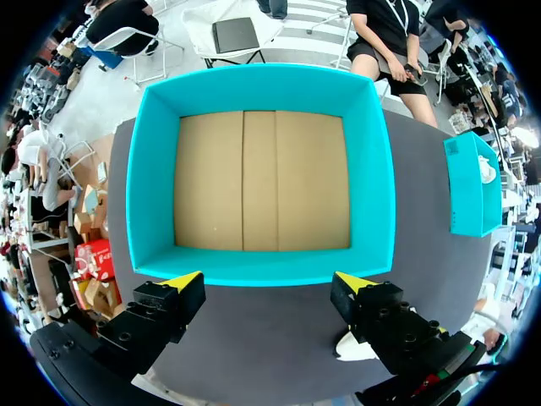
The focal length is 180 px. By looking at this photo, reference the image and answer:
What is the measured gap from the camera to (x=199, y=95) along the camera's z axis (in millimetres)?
257

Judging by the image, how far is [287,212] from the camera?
1.086ft

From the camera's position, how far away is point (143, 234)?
22.5 centimetres

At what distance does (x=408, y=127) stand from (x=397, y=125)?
0.154 feet

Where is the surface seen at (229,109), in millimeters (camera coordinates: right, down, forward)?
(-81, -199, 321)

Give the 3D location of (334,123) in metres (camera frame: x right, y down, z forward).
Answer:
(0.138, -0.176, 0.333)

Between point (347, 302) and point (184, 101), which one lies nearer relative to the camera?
point (347, 302)

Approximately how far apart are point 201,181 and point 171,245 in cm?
14.3

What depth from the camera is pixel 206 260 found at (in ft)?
0.879

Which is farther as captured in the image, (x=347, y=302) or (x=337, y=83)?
(x=337, y=83)

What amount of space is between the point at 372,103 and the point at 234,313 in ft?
1.552

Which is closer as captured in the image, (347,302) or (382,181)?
(347,302)

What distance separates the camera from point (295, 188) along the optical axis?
0.331 metres

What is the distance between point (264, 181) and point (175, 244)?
224mm

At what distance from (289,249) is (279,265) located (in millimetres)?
79

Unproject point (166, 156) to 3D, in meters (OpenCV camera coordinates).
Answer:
(-0.198, -0.096, 0.293)

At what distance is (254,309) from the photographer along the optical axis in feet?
1.102

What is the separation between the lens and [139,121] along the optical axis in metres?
0.196

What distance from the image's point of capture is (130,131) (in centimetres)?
33.1

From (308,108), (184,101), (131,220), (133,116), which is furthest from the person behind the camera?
(133,116)

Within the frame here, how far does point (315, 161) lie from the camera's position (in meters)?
0.332

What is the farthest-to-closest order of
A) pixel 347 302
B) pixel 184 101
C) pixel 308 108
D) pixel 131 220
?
pixel 308 108 > pixel 184 101 > pixel 131 220 > pixel 347 302

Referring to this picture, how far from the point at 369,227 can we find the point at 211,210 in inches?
11.20
